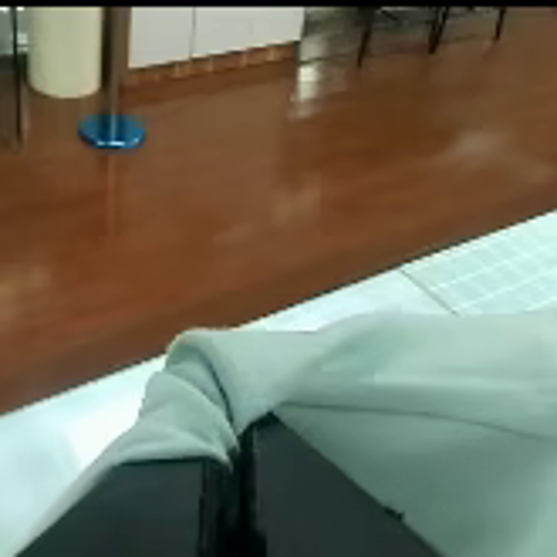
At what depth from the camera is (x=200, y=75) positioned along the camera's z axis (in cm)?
300.2

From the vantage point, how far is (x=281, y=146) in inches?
106.63

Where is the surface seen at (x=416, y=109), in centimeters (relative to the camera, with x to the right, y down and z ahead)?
(51.6, -63.1, 308.0)

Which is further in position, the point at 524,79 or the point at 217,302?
the point at 524,79

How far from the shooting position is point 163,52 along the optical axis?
9.391 feet

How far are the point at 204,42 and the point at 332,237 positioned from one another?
1043 mm

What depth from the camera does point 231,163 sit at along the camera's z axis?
8.439ft

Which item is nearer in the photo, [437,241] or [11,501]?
[11,501]

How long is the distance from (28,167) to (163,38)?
76.7 centimetres

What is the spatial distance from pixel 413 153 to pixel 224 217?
2.691ft

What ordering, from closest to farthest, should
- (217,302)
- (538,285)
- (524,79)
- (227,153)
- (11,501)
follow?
(11,501) < (538,285) < (217,302) < (227,153) < (524,79)

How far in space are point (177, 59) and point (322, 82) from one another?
1.864ft

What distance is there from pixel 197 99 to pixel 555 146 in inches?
51.45

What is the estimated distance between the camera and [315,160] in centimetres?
267.3

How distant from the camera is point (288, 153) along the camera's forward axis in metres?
2.680

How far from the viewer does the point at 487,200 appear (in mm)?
2646

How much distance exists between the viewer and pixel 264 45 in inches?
123.98

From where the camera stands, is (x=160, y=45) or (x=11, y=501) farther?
(x=160, y=45)

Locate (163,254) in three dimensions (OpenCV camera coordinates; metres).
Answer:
(-0.305, -0.063, 2.151)

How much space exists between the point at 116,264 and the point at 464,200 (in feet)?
3.822

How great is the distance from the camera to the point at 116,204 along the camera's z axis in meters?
2.295

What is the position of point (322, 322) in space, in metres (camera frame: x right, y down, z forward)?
(0.059, 0.059, 1.090)

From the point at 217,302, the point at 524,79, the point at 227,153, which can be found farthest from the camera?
the point at 524,79
